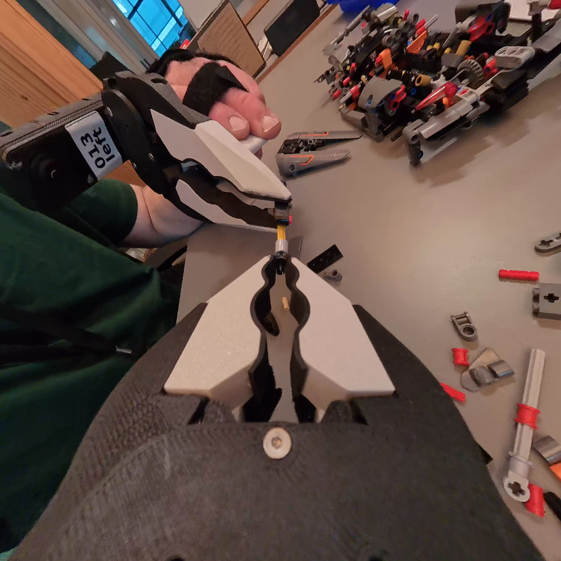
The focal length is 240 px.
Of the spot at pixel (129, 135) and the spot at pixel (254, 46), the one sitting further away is the spot at pixel (254, 46).
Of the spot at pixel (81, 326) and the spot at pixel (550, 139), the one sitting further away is the spot at pixel (81, 326).
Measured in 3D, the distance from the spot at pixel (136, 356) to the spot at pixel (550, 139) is 41.3 centimeters.
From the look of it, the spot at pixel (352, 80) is 28.6 centimeters from the camera.
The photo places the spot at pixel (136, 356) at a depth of 28.1 centimeters.
